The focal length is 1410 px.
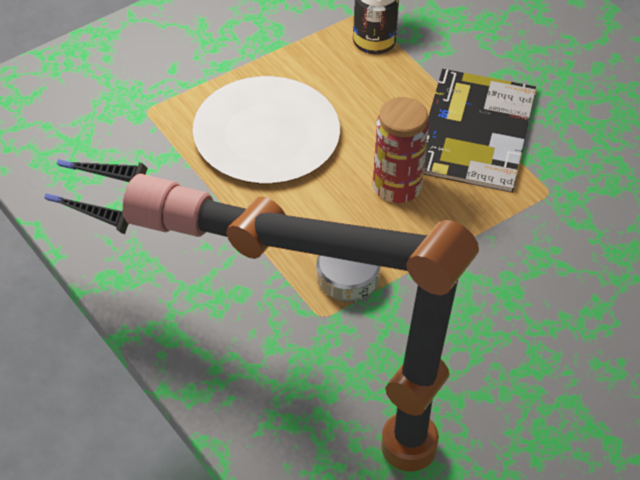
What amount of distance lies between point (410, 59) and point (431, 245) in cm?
80.5

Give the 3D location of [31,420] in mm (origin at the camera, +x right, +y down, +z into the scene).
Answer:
(-528, 330, 2588)

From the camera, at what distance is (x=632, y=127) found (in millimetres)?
2078

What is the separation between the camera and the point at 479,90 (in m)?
2.11

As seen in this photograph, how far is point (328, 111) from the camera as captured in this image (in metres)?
2.06

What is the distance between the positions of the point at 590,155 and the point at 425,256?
71.9 centimetres

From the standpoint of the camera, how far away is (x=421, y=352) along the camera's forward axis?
1.53 metres

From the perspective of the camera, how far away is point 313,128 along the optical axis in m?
2.05

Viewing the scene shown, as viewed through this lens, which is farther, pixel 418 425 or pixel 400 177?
pixel 400 177

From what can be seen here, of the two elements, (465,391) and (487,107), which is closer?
(465,391)

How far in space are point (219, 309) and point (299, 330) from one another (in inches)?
4.33

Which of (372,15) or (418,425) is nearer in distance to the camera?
(418,425)

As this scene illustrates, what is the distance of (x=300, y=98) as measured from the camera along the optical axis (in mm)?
2086

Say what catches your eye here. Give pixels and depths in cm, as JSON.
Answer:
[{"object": "book", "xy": [477, 129], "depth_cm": 205.5}, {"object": "plate", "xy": [266, 129], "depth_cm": 205.5}]

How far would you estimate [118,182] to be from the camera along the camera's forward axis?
198.9cm

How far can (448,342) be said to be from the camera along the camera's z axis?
1.82 meters

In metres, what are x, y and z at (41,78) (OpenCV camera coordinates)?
(-0.417, -0.242, 2.118)

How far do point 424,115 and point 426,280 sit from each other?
503 mm
